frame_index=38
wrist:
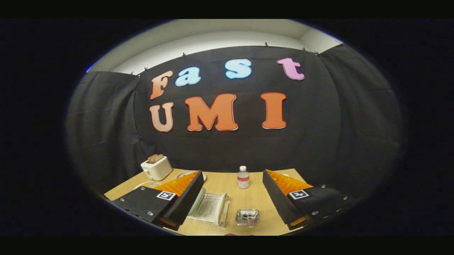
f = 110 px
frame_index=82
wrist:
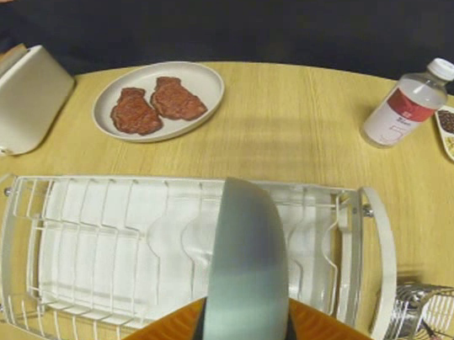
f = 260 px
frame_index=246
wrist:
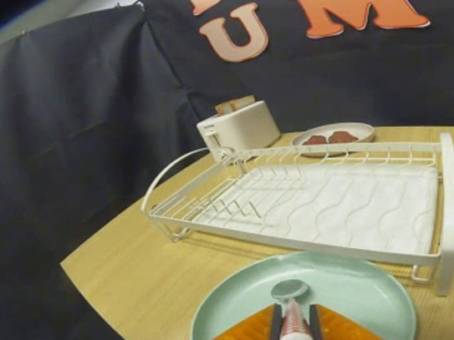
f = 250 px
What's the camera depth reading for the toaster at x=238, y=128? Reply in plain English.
The depth is 29.0 inches.
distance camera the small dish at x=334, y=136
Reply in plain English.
Maybe 22.7 inches.
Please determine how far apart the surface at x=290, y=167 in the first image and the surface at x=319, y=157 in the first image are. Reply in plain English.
Around 11.5 inches.
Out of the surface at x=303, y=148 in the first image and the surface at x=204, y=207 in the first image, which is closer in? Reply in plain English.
The surface at x=204, y=207 in the first image, I think.
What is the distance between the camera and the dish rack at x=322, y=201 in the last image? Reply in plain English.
That's 14.9 inches.
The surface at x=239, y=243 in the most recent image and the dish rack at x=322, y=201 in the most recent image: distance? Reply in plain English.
Roughly 5.7 inches in a straight line.
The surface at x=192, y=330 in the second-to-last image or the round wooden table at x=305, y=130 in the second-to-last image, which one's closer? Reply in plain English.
That would be the surface at x=192, y=330 in the second-to-last image.
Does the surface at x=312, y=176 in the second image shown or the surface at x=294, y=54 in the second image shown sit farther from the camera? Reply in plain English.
That would be the surface at x=294, y=54 in the second image shown.
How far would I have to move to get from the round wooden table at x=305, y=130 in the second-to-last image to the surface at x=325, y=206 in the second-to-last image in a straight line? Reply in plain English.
Roughly 4.7 inches.
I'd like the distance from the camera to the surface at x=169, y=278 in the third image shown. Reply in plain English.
The depth is 14.3 inches.
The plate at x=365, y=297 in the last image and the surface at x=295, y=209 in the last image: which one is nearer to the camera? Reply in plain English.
The plate at x=365, y=297 in the last image, I think.
